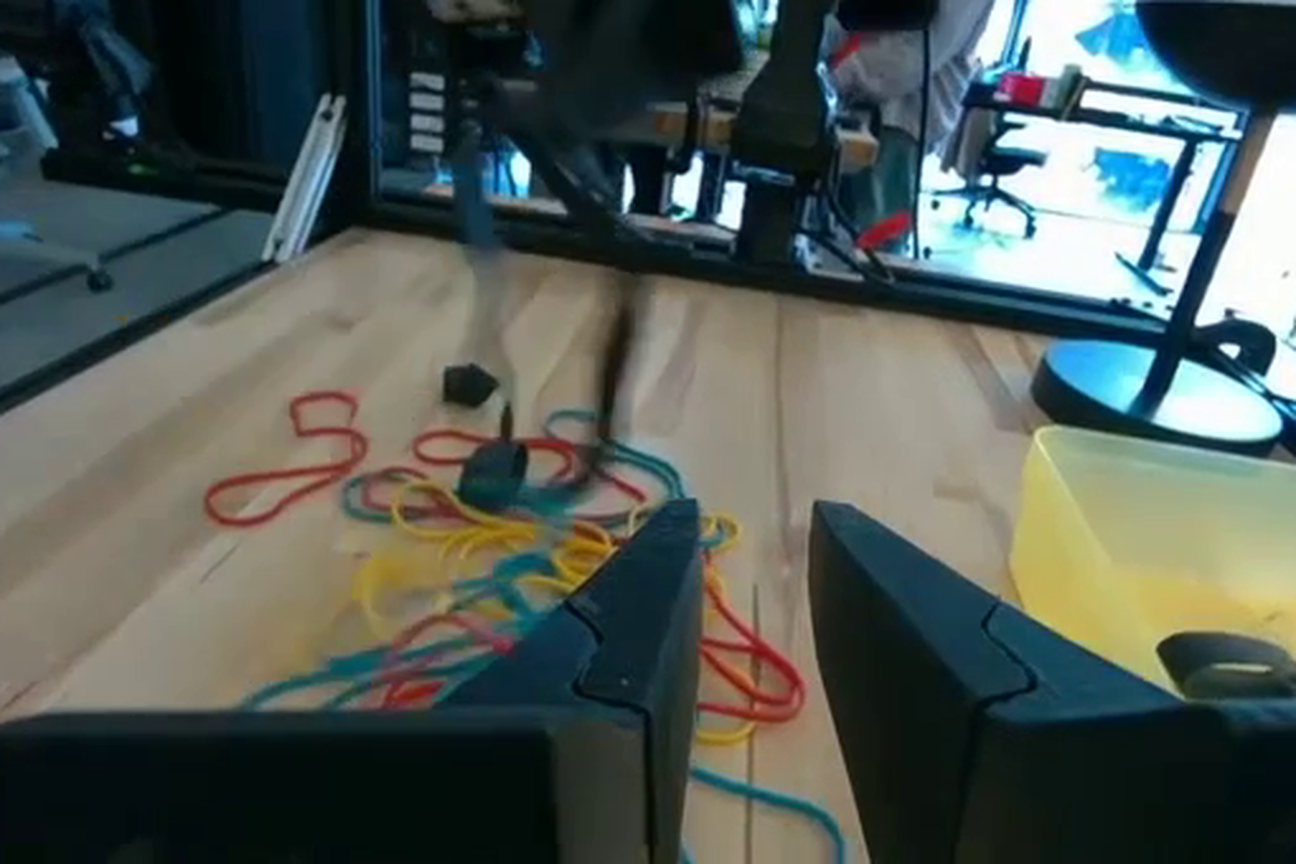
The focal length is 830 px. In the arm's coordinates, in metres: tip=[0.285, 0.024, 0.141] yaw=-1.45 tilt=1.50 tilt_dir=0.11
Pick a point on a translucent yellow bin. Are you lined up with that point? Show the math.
Translucent yellow bin: pixel (1180, 537)
Going straight down, the gripper lands: below the image
Error right in the image ~ 0.240 m
Error up in the image ~ 0.242 m
Image right, in the arm's axes = (cos(yaw), sin(yaw)) = (cos(-1.45), sin(-1.45)) = (0.121, -0.993)
Image up, in the arm's axes = (-sin(yaw), cos(yaw)) = (0.993, 0.121)
Move = error right * image right + error up * image up = 0.240 * (0.121, -0.993) + 0.242 * (0.993, 0.121) = (0.269, -0.209) m
New position = tip + move = (0.285, 0.024) + (0.269, -0.209) = (0.554, -0.185) m
Length of the move = sqrt(0.269**2 + (-0.209)**2) = 0.341 m
Lined up (within 0.02 m)? 0.341 >= 0.02, so no
